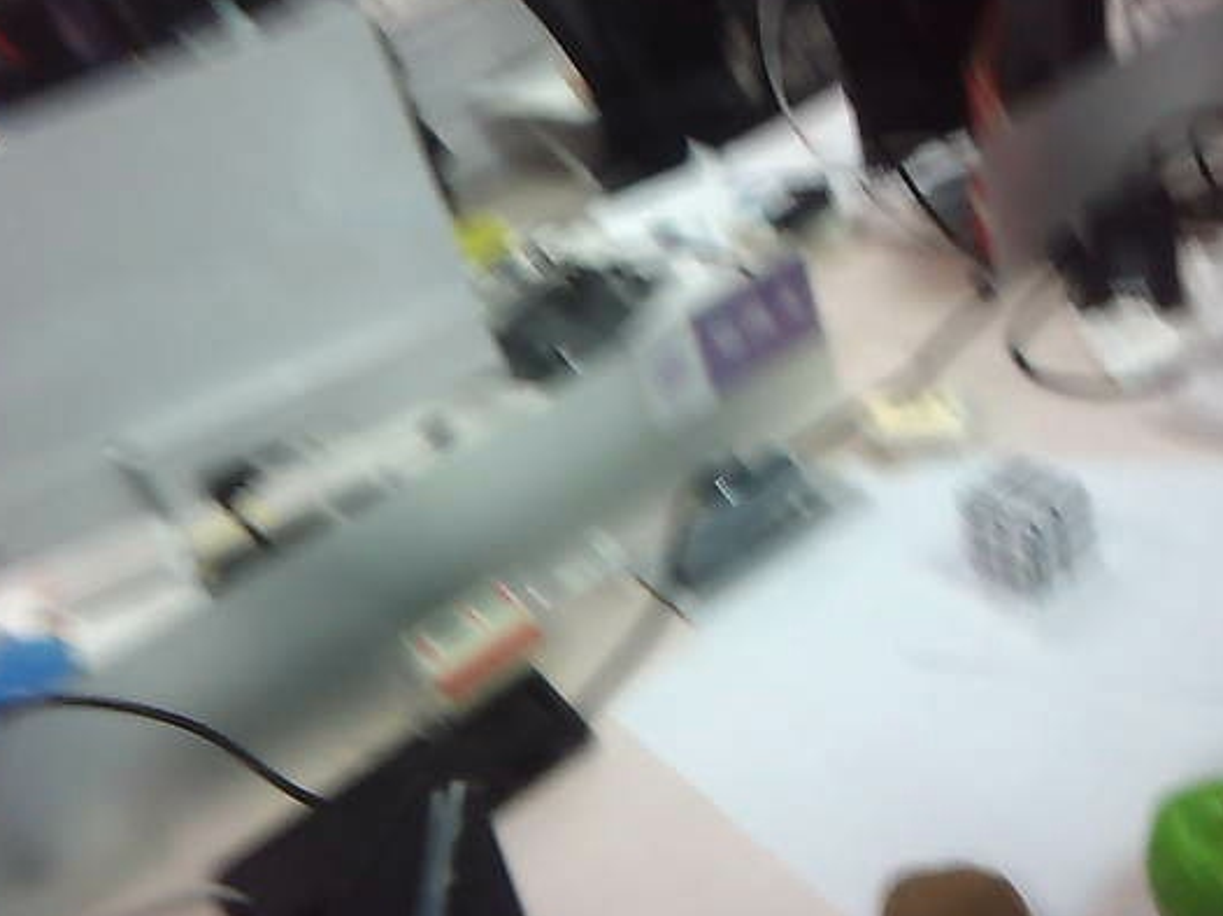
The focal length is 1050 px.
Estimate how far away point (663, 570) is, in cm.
84.2
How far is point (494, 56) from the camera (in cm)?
397.5
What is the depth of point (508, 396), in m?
1.058
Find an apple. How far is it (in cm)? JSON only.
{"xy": [1214, 861], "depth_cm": 46.4}
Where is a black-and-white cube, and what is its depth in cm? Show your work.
Location: (1028, 524)
Edge pixels: (1004, 596), (1042, 464)
Span in the image = sqrt((1042 - 1004)**2 + (596 - 464)**2) = 137 px
Physical span ~ 9.3 cm
Distance from the camera = focal length * physical span / span in the image = 1050 * 9.3 / 137 = 71.3 cm
